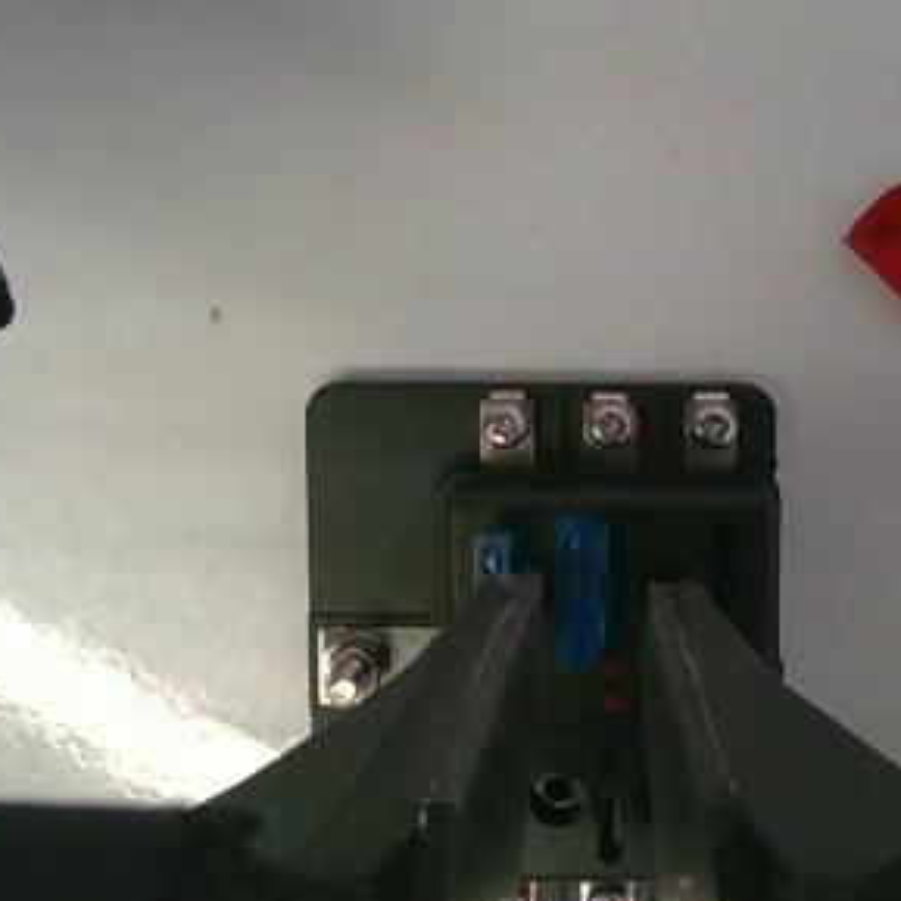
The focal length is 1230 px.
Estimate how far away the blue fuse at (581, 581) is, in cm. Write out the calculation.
True span ≈ 2.1 cm
Opposite edges: (581, 519), (581, 671)
Span in pixels = 671 − 519 = 152 px
Depth = focal length × true span ÷ span in pixels = 1230 × 2.1 ÷ 152 = 17.0 cm
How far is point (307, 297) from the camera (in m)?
0.186
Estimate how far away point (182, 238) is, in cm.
18.5
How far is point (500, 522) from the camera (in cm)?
17.5
